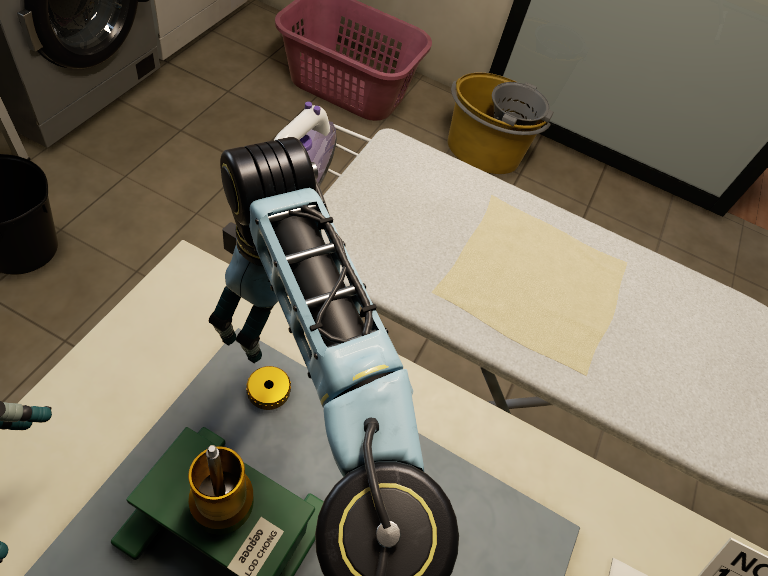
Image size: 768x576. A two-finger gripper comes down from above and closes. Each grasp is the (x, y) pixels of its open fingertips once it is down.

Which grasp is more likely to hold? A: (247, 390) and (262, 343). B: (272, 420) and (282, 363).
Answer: B

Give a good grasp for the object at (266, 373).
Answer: [[239, 390], [297, 389]]

